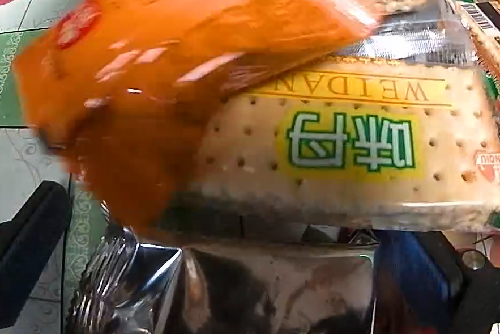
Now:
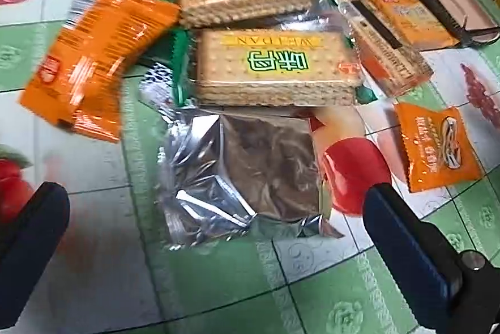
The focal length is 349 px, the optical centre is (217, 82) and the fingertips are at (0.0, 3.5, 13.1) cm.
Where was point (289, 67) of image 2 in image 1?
[375, 163]
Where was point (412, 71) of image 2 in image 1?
out of view
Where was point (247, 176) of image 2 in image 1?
out of view
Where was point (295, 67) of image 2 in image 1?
[388, 162]
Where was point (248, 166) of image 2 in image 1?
out of view
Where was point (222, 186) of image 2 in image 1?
out of view
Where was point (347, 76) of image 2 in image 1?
[491, 188]
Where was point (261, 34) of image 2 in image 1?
[328, 68]
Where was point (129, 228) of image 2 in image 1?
out of view
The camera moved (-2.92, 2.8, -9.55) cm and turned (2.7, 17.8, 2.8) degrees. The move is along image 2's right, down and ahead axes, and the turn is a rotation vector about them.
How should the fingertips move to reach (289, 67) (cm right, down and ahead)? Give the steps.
In image 1: (375, 163)
Lens distortion: large, but it mostly cancels out here
Corrected for the turn = (375, 163) rotated by (-2.7, -17.8, -2.8) degrees = (262, 168)
Parallax in y = 168 - 67 = 101 px
Pixels from centre = 168 - 82 = 86 px
Depth = (focal length · move down - pixels from centre · move ahead) / parallax = (349 · 2.8 - 86 · (-9.55)) / 101 = (977.2 - (-821.3)) / 101 = 1798.5 / 101 = 17.8 cm
Right of the camera = (x - centre x) · depth / focal length = (289 - 217) · 17.8 / 349 = 3.7 cm
Down from the camera = (y - centre y) · depth / focal length = (67 - 82) · 17.8 / 349 = -0.8 cm
Offset = (right, down, depth) - fingertips = (3.7, -0.8, 17.8) - (0.0, 3.5, 13.1) = (3.7, -4.3, 4.7) cm
Is that point where the fingertips would close? no
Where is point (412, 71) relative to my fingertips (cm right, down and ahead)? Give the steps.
In image 1: out of view, so can't triangulate
Depth by eye ≈ 24.0 cm
Right of the camera ≈ 15.2 cm
Down from the camera ≈ -0.8 cm
Offset = (right, down, depth) - fingertips = (15.2, -0.8, 24.0) - (0.0, 3.5, 13.1) = (15.2, -4.3, 10.9) cm
Is that point where the fingertips would close? no
